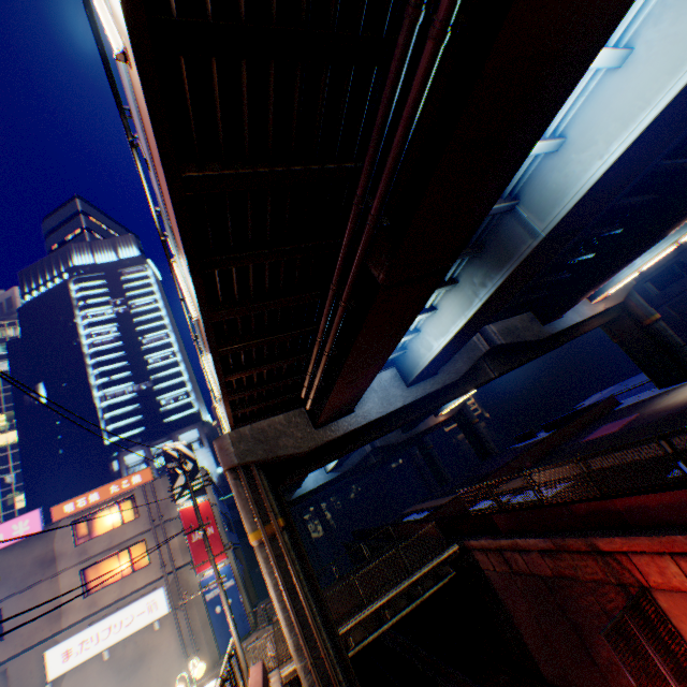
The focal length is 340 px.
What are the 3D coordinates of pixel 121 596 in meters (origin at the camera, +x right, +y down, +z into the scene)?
(-13.47, 15.36, 20.88)

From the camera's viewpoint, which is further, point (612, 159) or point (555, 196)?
point (555, 196)

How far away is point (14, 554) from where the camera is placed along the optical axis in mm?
20812

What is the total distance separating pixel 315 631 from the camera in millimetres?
12664

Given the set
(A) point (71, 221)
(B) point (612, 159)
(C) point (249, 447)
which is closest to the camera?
(B) point (612, 159)

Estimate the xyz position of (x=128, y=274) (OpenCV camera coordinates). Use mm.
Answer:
(-40100, -12900, 64000)

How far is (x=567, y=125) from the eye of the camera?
8.08 m

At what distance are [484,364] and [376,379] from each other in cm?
819

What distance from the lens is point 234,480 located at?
48.6 feet

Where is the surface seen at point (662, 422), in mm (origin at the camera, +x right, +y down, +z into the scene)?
(16546, 4088, 17797)

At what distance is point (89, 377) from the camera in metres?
53.5

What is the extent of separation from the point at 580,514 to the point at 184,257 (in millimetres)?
13334

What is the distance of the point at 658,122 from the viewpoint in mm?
7016

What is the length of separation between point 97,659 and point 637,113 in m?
32.4

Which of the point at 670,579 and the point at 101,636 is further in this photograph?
the point at 101,636

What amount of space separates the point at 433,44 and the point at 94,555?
96.6 ft

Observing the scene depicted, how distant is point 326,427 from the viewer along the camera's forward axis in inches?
639

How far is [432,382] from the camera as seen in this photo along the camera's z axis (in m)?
18.7

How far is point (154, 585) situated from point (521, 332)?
28029 mm

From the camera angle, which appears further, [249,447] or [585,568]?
[249,447]

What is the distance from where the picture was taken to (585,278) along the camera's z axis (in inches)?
762

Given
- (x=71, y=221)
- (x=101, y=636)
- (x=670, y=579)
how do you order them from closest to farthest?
1. (x=670, y=579)
2. (x=101, y=636)
3. (x=71, y=221)

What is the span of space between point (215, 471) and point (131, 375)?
68.6ft
